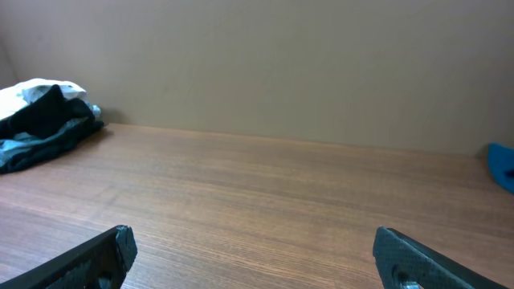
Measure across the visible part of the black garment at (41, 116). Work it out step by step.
Real size ≈ 7.8 cm
Endpoints: (35, 102), (50, 135)
Size in pixels = √((50 - 35)² + (135 - 102)²) = 36 px
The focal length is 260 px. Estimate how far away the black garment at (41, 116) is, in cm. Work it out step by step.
Distance = focal length · real size / size in pixels = 260 · 7.8 / 36 = 56.3 cm
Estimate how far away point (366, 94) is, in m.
0.540
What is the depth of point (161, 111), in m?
0.725
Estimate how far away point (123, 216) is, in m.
0.399
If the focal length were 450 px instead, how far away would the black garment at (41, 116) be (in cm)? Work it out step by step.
Distance = focal length · real size / size in pixels = 450 · 7.8 / 36 = 97.5 cm
